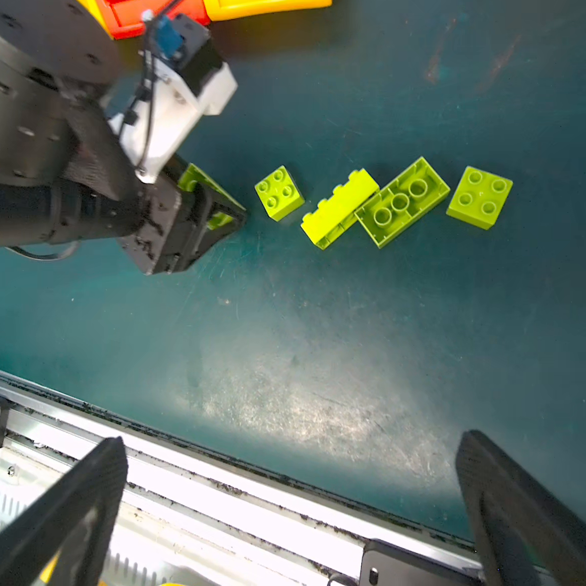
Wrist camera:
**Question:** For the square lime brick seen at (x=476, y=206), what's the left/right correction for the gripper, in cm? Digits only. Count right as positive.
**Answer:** +13.9

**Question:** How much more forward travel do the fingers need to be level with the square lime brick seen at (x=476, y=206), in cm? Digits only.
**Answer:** 18.0

